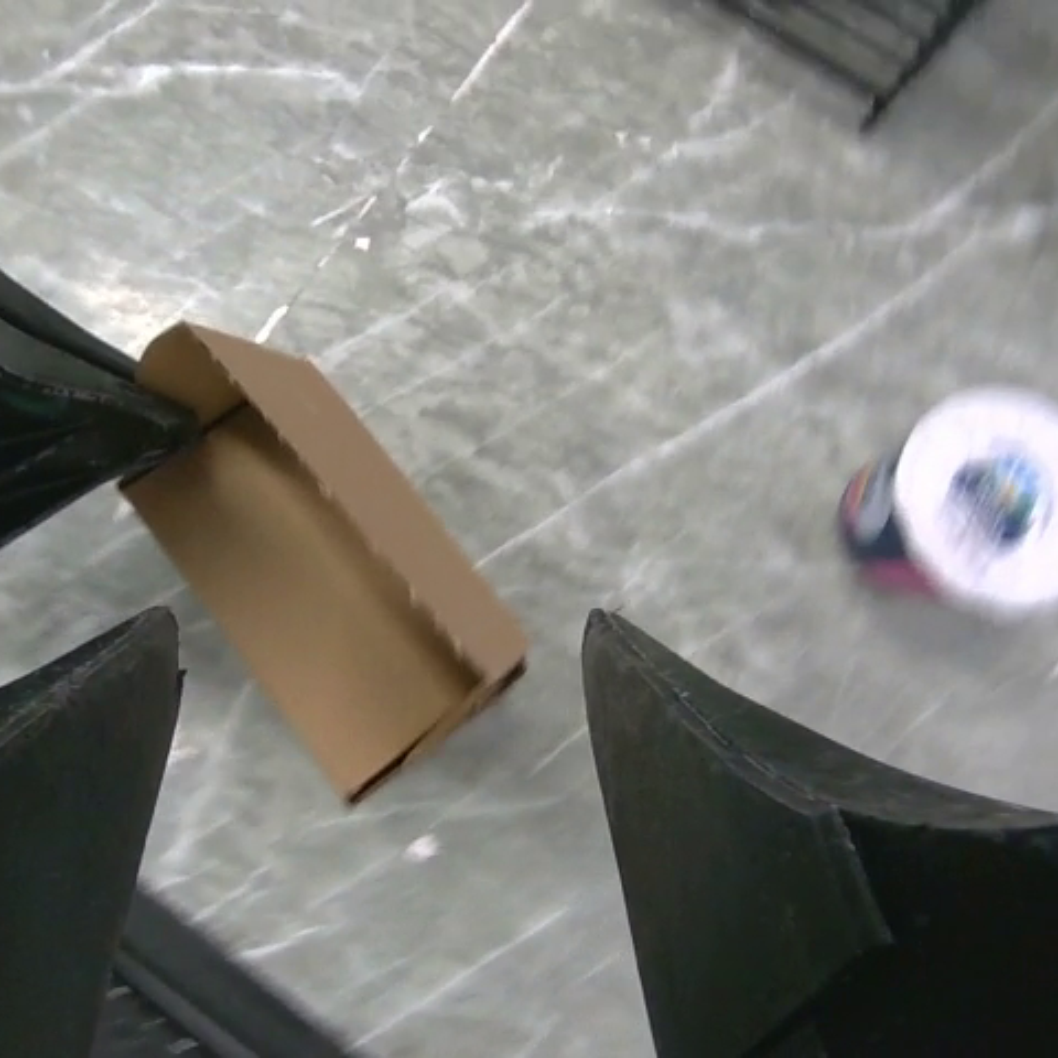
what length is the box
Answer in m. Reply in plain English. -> It's about 0.125 meters long.
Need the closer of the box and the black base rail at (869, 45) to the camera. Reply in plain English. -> It's the box.
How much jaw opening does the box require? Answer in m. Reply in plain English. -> My estimate is 0.066 meters.
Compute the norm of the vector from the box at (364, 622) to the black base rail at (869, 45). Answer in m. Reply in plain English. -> My estimate is 0.351 meters.
